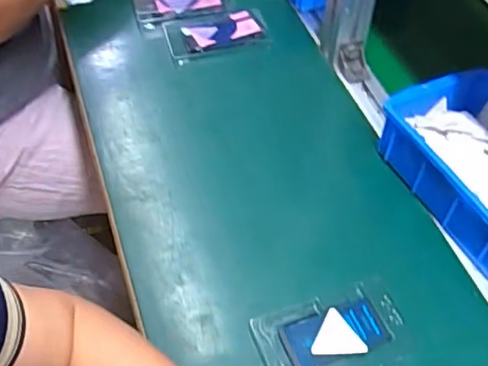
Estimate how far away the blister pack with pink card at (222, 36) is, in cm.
71.5
